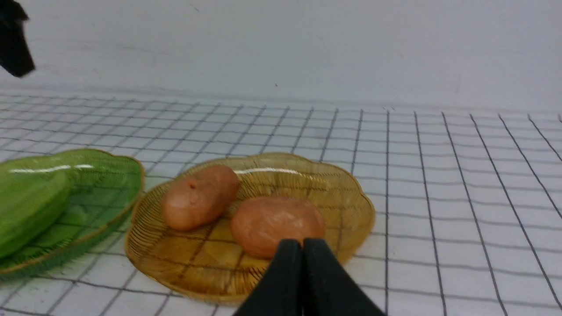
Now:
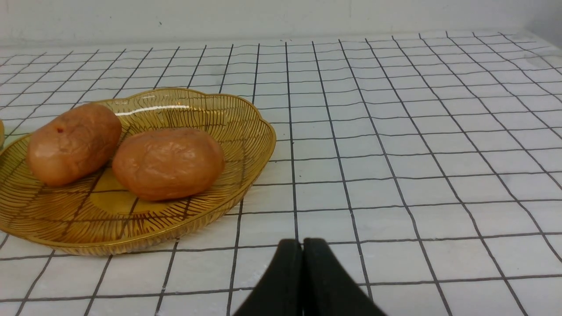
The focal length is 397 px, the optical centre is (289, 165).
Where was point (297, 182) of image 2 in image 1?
[390, 259]
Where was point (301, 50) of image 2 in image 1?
[403, 120]
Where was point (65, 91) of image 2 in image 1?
[190, 140]
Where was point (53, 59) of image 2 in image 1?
[183, 109]
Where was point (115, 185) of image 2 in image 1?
[227, 236]
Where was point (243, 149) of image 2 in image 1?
[341, 218]
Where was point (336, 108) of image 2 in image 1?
[434, 185]
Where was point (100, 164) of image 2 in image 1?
[217, 216]
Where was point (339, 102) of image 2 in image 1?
[438, 179]
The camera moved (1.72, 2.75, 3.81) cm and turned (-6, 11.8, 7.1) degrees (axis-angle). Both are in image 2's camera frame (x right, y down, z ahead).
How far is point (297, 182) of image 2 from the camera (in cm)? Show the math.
Match in image 1: (390, 259)
Lens distortion: small
With the camera's turn undone = (390, 259) rotated by (6, -11.8, -7.1) degrees = (313, 206)
Parallax in y = 206 − 182 = 24 px
Pixels from centre = 206 − 165 = 41 px
Depth = (focal length × move down − pixels from centre × move ahead) ÷ parallax = (397 × 2.75 − 41 × 3.81) ÷ 24 = (1091.75 − 156.21) ÷ 24 = 935.54 ÷ 24 = 39.0 cm
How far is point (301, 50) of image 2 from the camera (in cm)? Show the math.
Match in image 1: (403, 120)
Lens distortion: small
With the camera's turn undone = (403, 120) rotated by (6, -11.8, -7.1) degrees = (311, 71)
Parallax in y = 71 − 50 = 21 px
Pixels from centre = 71 − 165 = -94 px
Depth = (focal length × move down − pixels from centre × move ahead) ÷ parallax = (397 × 2.75 − (-94) × 3.81) ÷ 21 = (1091.75 − (-358.14)) ÷ 21 = 1449.89 ÷ 21 = 69.0 cm
